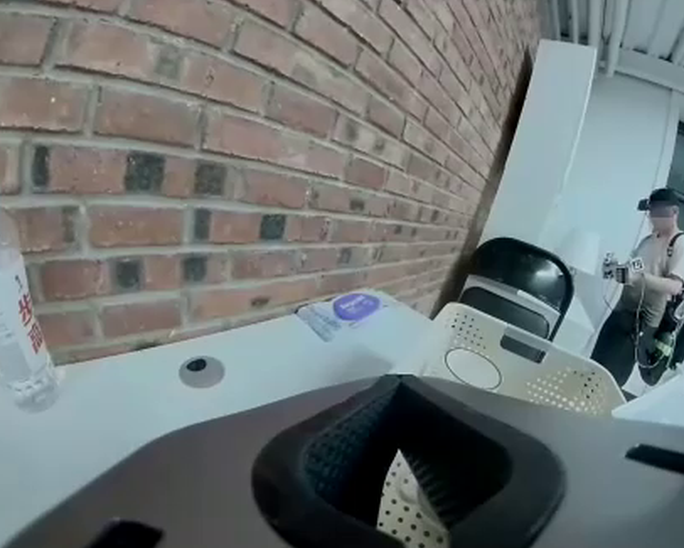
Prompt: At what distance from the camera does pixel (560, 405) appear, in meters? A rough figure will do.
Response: About 0.26 meters from the camera.

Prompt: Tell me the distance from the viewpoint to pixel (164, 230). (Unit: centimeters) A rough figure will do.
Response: 28 centimeters, roughly.

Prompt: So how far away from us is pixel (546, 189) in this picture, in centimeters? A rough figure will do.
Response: Roughly 77 centimeters from the viewpoint.

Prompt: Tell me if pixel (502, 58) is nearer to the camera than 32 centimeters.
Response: no

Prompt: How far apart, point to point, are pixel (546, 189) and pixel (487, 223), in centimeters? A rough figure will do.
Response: Best guess: 29 centimeters.

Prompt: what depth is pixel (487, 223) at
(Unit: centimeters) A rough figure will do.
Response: 95 centimeters from the camera.

